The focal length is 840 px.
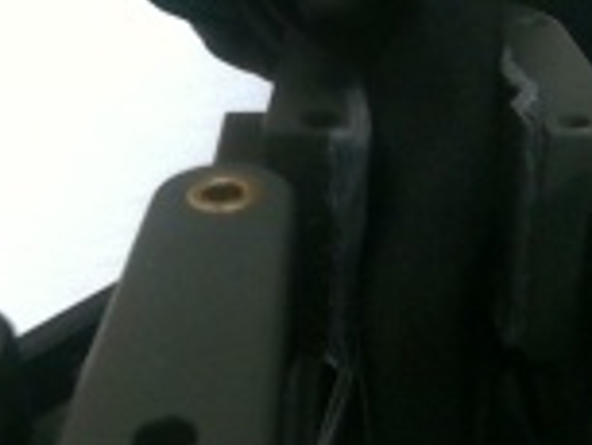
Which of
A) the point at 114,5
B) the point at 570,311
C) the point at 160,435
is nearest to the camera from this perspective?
the point at 160,435

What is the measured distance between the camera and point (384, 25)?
9.5 centimetres

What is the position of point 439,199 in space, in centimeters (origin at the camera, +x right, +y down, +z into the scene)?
(1.6, -0.3, 9.2)

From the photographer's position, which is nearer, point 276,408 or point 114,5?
point 276,408

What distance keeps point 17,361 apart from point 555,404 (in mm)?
54

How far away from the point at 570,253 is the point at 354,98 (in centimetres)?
2.9

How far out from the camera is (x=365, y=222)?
3.65 inches

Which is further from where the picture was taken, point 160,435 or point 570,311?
point 570,311

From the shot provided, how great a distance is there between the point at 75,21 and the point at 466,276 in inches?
6.21

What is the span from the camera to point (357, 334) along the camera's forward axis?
9.2cm

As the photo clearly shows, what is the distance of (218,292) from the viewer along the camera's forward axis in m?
0.069

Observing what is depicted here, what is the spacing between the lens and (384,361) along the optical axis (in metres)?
0.091

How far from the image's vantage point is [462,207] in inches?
3.62

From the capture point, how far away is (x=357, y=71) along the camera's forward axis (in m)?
0.096

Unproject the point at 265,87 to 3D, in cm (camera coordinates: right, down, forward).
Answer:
(-0.7, -3.4, 20.7)

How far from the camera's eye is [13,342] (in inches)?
2.84

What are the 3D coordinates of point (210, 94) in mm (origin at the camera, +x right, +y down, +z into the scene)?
(-21, -32, 208)

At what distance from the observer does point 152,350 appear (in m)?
0.063

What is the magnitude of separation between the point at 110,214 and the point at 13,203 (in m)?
0.023

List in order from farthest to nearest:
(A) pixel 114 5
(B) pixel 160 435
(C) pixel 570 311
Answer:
(A) pixel 114 5 > (C) pixel 570 311 > (B) pixel 160 435
